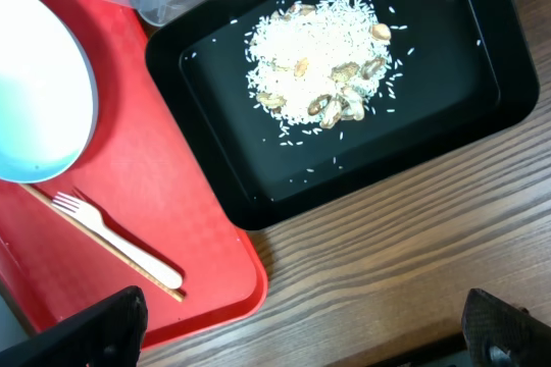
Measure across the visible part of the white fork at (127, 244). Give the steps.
Physical size ~ 16.5 cm
Edges: (56, 194), (181, 282)
Size in the image = sqrt((181 - 56)**2 + (282 - 194)**2) = 153 px
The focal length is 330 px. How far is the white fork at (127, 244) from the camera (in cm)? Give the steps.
Depth = focal length * physical size / size in the image = 330 * 16.5 / 153 = 35.6 cm
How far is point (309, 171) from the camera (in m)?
0.316
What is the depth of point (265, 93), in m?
0.300
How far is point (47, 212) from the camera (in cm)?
36.5
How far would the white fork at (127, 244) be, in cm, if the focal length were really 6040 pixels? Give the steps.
Depth = focal length * physical size / size in the image = 6040 * 16.5 / 153 = 651.4 cm
